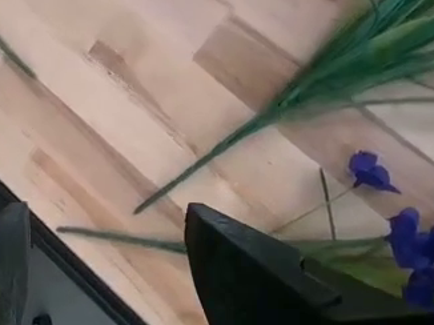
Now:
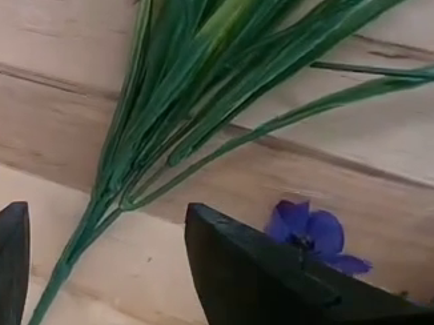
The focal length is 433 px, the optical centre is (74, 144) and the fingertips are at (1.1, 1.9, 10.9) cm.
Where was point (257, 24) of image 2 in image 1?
[403, 47]
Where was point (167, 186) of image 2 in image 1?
[298, 121]
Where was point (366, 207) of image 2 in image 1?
[408, 172]
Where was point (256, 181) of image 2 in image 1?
[351, 135]
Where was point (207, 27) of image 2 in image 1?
[377, 38]
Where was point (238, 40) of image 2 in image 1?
[388, 52]
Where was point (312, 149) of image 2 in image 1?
[390, 128]
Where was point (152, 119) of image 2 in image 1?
[314, 79]
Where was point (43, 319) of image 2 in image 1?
[182, 182]
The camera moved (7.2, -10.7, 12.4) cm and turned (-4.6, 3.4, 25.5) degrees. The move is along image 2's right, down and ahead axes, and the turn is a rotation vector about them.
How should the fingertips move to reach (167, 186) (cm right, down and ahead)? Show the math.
In image 1: (298, 121)
Lens distortion: small
With the camera's turn undone = (298, 121) rotated by (4.6, -3.4, -25.5) degrees = (232, 0)
Disparity in y = 0 − 186 = -186 px
Pixels from centre = 0 − 144 = -144 px
Depth = (focal length × move down − pixels from centre × move ahead) ÷ disparity = (433 × (-10.7) − (-144) × 12.4) ÷ (-186) = (-4633.1 − (-1785.6)) ÷ (-186) = -2847.5 ÷ (-186) = 15.3 cm
Right of the camera = (x − centre x) × depth ÷ focal length = (167 − 74) × 15.3 ÷ 433 = 3.3 cm
Down from the camera = (y − centre y) × depth ÷ focal length = (186 − 144) × 15.3 ÷ 433 = 1.5 cm
From the fingertips = (right, down, depth) − fingertips = (3.3, 1.5, 15.3) − (1.1, 1.9, 10.9) = (2.2, -0.4, 4.4) cm
If I closed now, would that point be between the fingertips? no
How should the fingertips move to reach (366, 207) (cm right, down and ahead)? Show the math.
In image 1: (408, 172)
Lens distortion: small
With the camera's turn undone = (408, 172) rotated by (4.6, -3.4, -25.5) degrees = (346, 1)
Disparity in y = 1 − 207 = -206 px
Pixels from centre = 1 − 144 = -143 px
Depth = (focal length × move down − pixels from centre × move ahead) ÷ disparity = (433 × (-10.7) − (-143) × 12.4) ÷ (-206) = (-4633.1 − (-1773.2)) ÷ (-206) = -2859.9 ÷ (-206) = 13.9 cm
Right of the camera = (x − centre x) × depth ÷ focal length = (366 − 74) × 13.9 ÷ 433 = 9.4 cm
Down from the camera = (y − centre y) × depth ÷ focal length = (207 − 144) × 13.9 ÷ 433 = 2.0 cm
From the fingertips = (right, down, depth) − fingertips = (9.4, 2.0, 13.9) − (1.1, 1.9, 10.9) = (8.3, 0.1, 3.0) cm
If I closed now, would that point be between the fingertips? no
